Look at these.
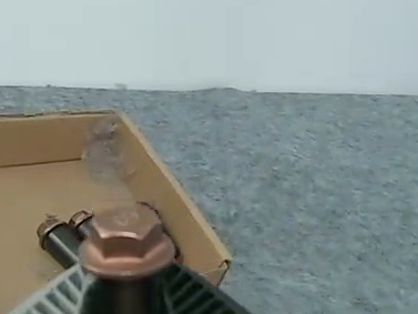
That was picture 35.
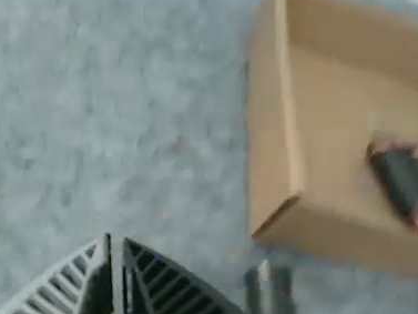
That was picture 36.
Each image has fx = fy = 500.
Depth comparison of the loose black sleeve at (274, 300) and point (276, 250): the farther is point (276, 250).
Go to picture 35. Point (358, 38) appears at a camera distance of 68.0 centimetres.
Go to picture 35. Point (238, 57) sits 62.4 centimetres from the camera.
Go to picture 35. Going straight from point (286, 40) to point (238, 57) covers 6.4 centimetres.
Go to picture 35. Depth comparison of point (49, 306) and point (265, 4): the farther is point (265, 4).
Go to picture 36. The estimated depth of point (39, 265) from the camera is 17.2 centimetres.
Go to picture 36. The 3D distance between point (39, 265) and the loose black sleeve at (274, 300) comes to 8.4 centimetres.
